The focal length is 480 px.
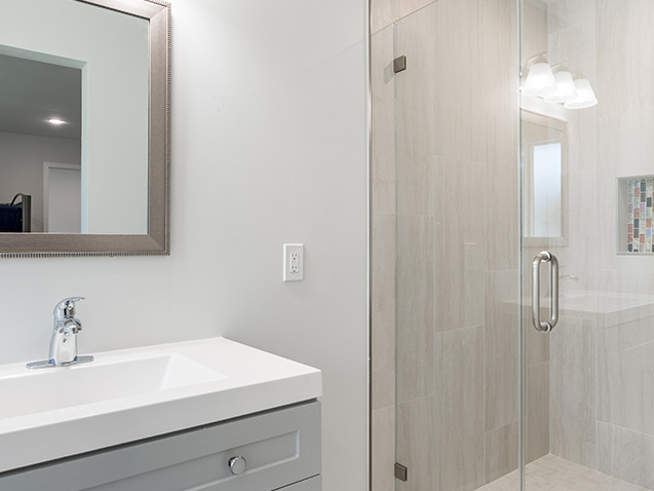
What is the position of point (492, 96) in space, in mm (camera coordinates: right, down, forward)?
(555, -505, 1648)

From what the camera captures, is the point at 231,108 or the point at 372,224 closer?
the point at 231,108

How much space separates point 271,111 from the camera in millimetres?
1557

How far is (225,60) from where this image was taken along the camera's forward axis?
4.73ft

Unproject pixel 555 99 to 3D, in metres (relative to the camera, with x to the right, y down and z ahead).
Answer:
(0.68, -0.44, 1.47)

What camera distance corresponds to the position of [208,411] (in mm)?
896

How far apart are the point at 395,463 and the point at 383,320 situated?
57cm

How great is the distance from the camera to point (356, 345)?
6.01 ft

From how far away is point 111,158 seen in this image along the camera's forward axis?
125 cm

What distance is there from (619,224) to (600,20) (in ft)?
1.88

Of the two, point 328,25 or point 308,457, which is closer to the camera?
point 308,457

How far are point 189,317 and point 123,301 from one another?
197 millimetres

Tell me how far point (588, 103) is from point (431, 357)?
3.28 ft

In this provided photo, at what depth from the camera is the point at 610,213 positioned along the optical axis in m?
1.39

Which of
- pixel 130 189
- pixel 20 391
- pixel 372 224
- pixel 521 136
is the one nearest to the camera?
pixel 20 391

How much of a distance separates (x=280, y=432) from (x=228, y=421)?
0.13 m

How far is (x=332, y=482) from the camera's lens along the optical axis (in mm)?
1748

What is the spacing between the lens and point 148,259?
131 centimetres

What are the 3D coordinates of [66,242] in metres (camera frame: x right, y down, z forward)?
(-0.66, -0.01, 1.17)

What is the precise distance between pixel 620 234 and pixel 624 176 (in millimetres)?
160

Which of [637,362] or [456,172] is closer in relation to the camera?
[637,362]

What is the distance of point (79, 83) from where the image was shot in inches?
47.2

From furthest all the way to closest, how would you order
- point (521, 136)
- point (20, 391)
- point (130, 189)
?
point (521, 136) > point (130, 189) > point (20, 391)
